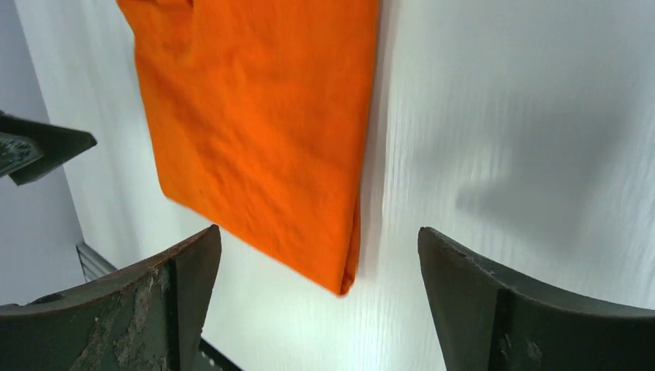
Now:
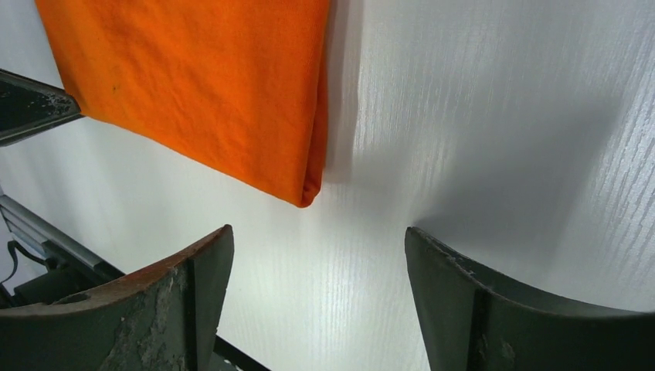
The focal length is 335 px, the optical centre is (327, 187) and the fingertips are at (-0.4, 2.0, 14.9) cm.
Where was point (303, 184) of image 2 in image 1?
[342, 280]
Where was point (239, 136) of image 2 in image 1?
[295, 240]
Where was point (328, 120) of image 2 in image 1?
[361, 237]
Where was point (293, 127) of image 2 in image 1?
[335, 241]
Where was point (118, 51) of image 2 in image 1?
[206, 167]
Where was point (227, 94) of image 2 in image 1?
[287, 210]
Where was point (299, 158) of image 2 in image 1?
[338, 261]
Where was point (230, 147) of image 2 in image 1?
[287, 246]
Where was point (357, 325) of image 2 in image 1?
out of view
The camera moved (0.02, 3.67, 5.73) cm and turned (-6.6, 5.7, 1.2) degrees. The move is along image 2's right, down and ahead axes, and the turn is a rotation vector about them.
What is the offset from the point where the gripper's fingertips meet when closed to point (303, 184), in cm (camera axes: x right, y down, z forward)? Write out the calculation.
Same point in image 1: (342, 280)
Lens distortion: small
Without the rotation = (342, 280) rotated by (6.6, -5.7, -1.2) degrees = (310, 240)
Disparity in y = 240 - 184 = 56 px
Pixels from centre = 240 - 187 = 53 px
Depth = (focal length × move down - pixels from centre × move ahead) / disparity = (335 × 3.67 - 53 × 5.73) / 56 = (1229.45 - 303.69) / 56 = 925.76 / 56 = 16.5 cm
Right of the camera = (x - centre x) × depth / focal length = (303 - 327) × 16.5 / 335 = -1.2 cm
Down from the camera = (y - centre y) × depth / focal length = (184 - 187) × 16.5 / 335 = -0.1 cm
From the fingertips = (right, down, depth) - fingertips = (-1.2, -0.1, 16.5) - (-0.4, 2.0, 14.9) = (-0.8, -2.1, 1.6) cm
Between the fingers? no
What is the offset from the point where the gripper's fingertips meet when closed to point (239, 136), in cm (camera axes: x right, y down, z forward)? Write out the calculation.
Same point in image 1: (295, 240)
Lens distortion: small
Without the rotation = (295, 240) rotated by (6.6, -5.7, -1.2) degrees = (262, 202)
Disparity in y = 202 - 136 = 66 px
Pixels from centre = 202 - 187 = 15 px
Depth = (focal length × move down - pixels from centre × move ahead) / disparity = (335 × 3.67 - 15 × 5.73) / 66 = (1229.45 - 85.95) / 66 = 1143.5 / 66 = 17.3 cm
Right of the camera = (x - centre x) × depth / focal length = (239 - 327) × 17.3 / 335 = -4.5 cm
Down from the camera = (y - centre y) × depth / focal length = (136 - 187) × 17.3 / 335 = -2.6 cm
From the fingertips = (right, down, depth) - fingertips = (-4.5, -2.6, 17.3) - (-0.4, 2.0, 14.9) = (-4.1, -4.6, 2.4) cm
Between the fingers? no
